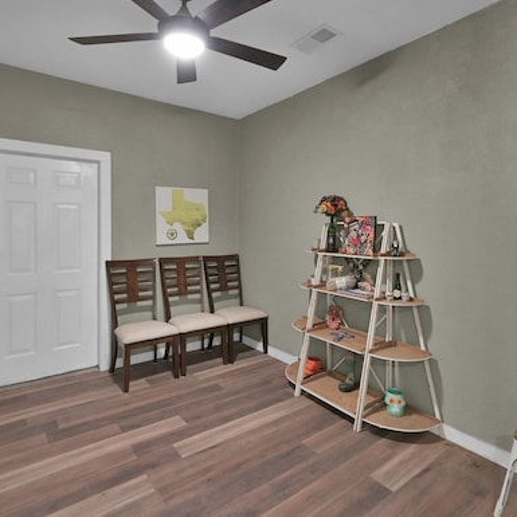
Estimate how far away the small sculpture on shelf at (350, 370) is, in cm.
293.0
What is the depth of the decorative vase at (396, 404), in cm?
247.9
